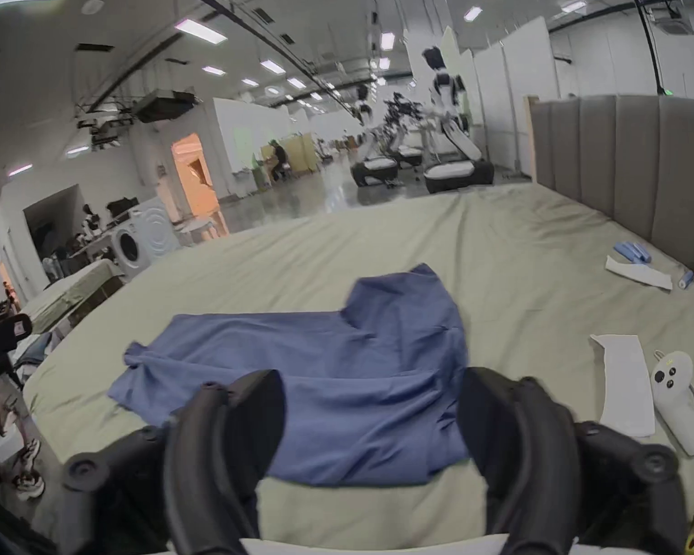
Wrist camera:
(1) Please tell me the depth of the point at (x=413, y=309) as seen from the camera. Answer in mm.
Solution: 373 mm
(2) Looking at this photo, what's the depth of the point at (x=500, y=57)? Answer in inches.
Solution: 79.4 in
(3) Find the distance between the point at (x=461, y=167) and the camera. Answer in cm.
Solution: 217.5 cm
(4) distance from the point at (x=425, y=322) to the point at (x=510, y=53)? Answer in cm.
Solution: 346.5 cm
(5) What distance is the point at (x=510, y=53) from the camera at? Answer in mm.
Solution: 1784 mm
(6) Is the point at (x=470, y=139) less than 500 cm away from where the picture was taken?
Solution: Yes
